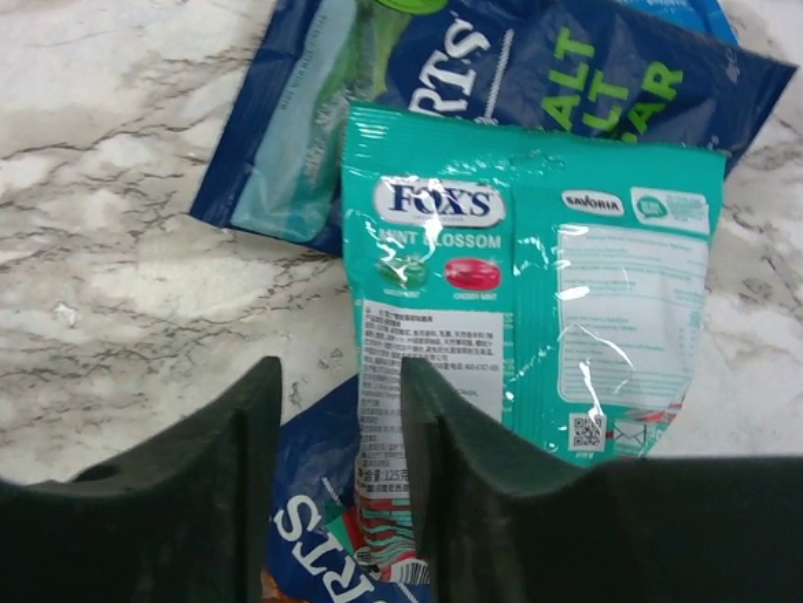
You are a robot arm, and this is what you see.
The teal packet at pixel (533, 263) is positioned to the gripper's right.
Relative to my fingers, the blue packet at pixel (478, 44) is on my right.
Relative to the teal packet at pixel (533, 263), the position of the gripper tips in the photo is lower.
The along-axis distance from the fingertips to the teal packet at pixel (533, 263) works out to 4.0 centimetres.
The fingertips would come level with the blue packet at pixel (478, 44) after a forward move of 10.2 centimetres.
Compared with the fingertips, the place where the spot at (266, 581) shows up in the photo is lower.
